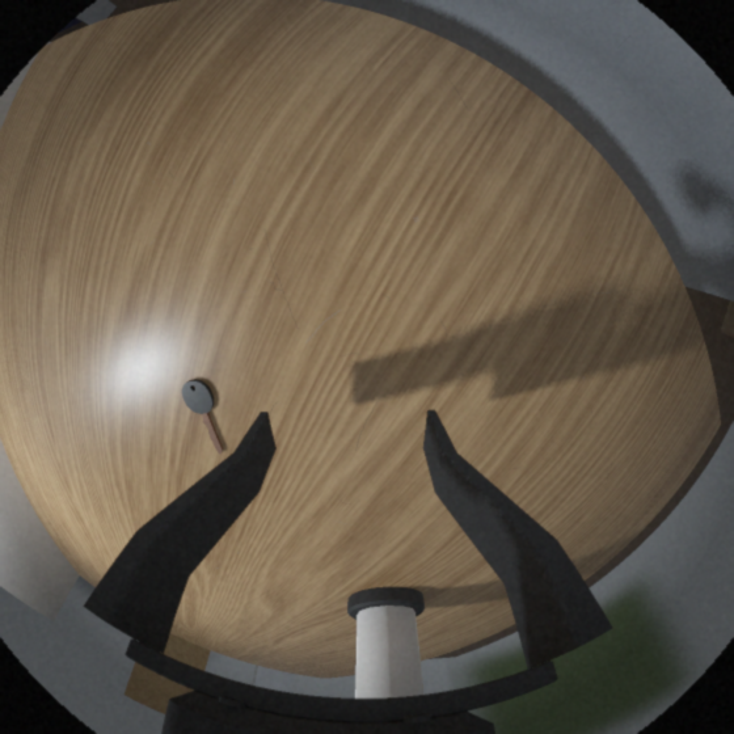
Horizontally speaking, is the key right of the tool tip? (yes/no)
no
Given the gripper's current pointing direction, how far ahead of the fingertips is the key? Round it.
3 centimeters
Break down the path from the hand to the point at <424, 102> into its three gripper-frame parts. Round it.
right by 4 centimeters, then up by 16 centimeters, then forward by 3 centimeters
